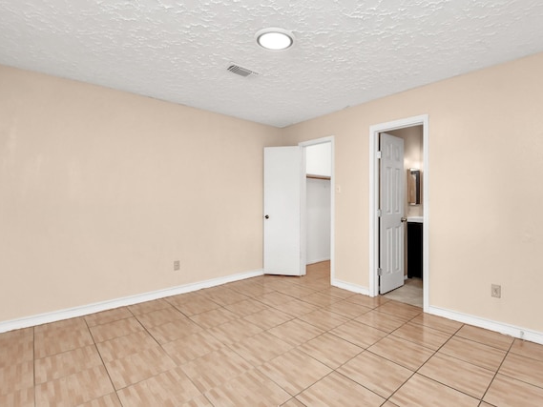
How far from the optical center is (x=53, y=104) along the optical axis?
292 cm

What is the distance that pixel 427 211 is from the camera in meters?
2.96

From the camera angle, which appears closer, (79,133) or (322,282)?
(79,133)

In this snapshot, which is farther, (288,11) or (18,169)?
(18,169)

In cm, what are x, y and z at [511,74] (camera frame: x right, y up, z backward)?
(220, 118, -239)

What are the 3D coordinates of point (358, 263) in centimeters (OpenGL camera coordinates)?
(118, -81, -363)

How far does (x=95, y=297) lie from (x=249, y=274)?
2.07 m

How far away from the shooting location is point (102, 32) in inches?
84.8

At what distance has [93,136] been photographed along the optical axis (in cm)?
313

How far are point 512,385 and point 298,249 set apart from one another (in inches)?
117

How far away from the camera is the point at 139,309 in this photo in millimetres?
3242

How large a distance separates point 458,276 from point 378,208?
117cm

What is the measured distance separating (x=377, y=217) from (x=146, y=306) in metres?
3.05

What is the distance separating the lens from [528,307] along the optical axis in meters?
2.29

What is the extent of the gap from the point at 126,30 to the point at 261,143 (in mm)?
2696

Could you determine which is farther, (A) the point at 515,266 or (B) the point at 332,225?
(B) the point at 332,225

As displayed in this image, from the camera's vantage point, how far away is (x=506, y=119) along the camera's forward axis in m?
2.41

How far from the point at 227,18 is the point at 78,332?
3031 millimetres

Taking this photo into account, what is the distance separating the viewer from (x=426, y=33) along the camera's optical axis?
6.63ft

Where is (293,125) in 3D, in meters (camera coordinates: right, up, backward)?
(0.39, 1.34, -4.67)

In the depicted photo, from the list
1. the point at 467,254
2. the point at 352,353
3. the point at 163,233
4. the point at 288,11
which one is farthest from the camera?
the point at 163,233

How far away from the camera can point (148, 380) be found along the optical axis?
6.35 feet

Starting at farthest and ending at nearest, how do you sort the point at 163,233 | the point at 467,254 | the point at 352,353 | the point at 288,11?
1. the point at 163,233
2. the point at 467,254
3. the point at 352,353
4. the point at 288,11
